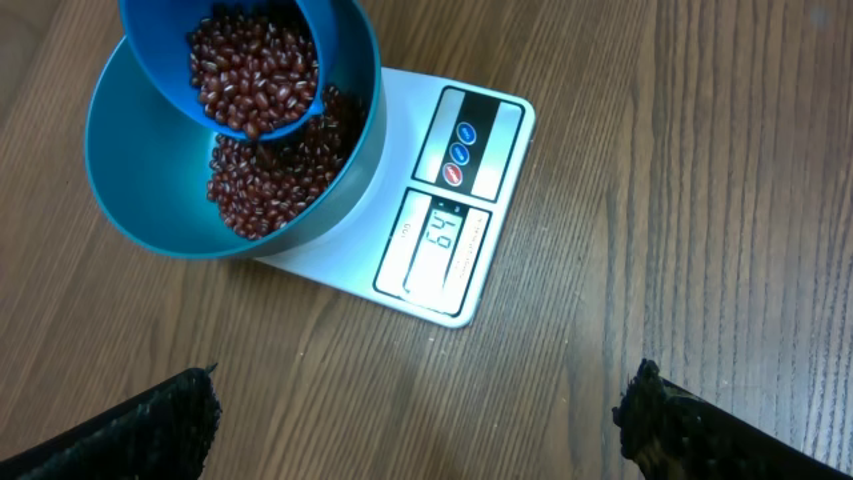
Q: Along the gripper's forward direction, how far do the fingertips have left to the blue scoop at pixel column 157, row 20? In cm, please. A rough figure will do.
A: 17 cm
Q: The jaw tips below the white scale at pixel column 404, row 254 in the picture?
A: yes
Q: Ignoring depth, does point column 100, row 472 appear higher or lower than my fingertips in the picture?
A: lower
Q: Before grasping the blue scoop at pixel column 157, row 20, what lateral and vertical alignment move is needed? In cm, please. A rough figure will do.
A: 14 cm left, 8 cm up
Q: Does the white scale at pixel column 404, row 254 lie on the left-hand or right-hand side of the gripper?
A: left
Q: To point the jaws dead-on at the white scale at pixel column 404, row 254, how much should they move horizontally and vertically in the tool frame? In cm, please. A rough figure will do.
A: 1 cm left, 5 cm down
